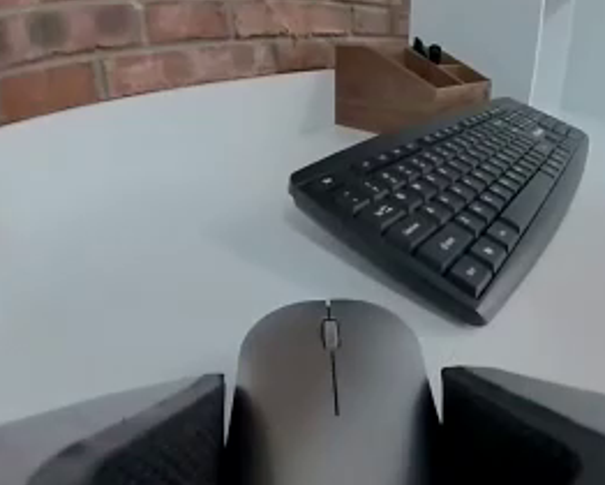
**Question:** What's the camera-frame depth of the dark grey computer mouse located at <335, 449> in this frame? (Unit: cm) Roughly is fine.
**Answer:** 7 centimeters.

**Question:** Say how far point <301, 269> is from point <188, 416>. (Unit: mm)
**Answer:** 137 millimeters.

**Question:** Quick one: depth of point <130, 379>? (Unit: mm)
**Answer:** 140 millimeters.

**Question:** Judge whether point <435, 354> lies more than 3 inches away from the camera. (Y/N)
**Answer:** Y.

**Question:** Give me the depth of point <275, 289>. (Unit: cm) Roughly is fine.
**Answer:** 19 centimeters.

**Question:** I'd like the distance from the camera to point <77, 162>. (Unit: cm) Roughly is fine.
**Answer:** 30 centimeters.

